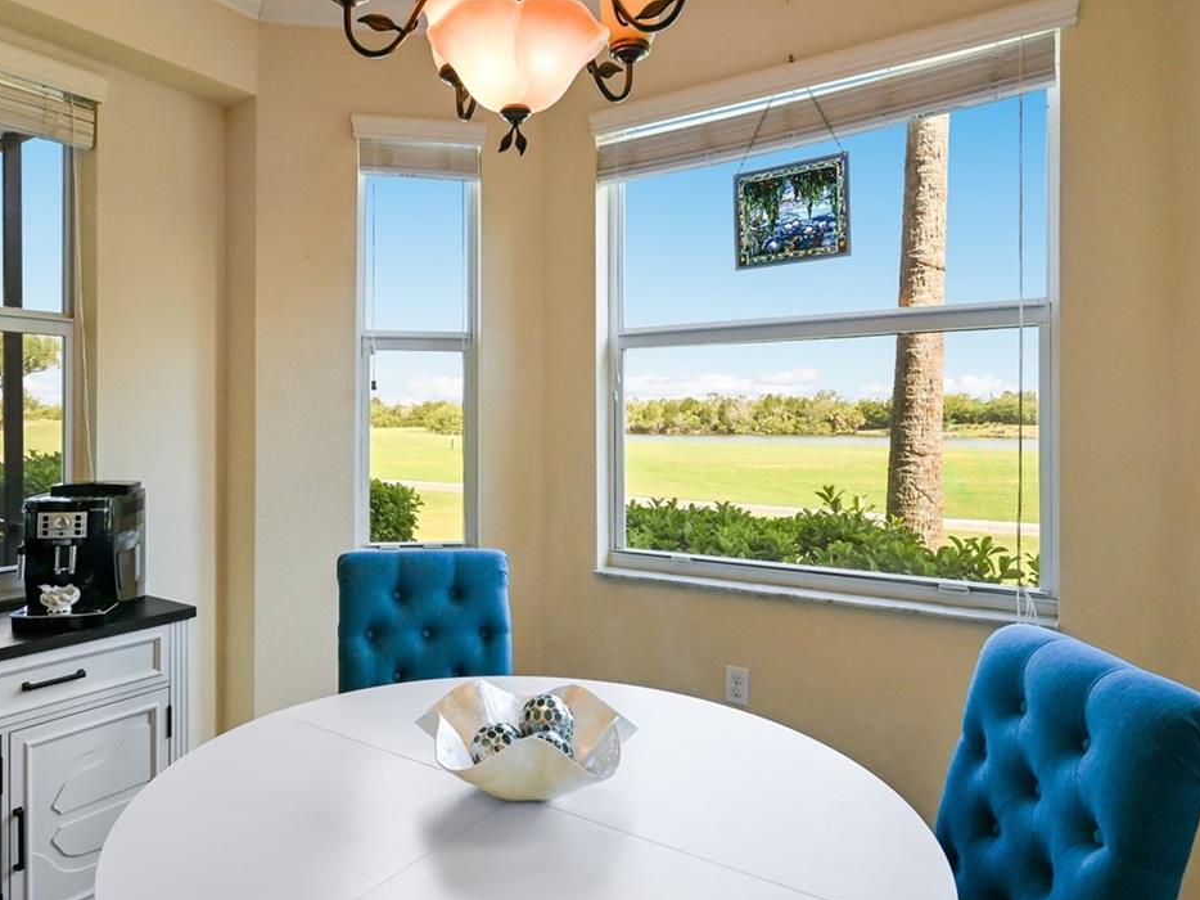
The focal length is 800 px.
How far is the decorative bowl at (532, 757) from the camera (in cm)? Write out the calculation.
Endpoints: (418, 724), (634, 734)
True span ≈ 34.3 cm
Apparent span = sqrt((634 - 418)^2 + (734 - 724)^2) = 216 px
Depth = focal length * true span / apparent span = 800 * 34.3 / 216 = 127.0 cm
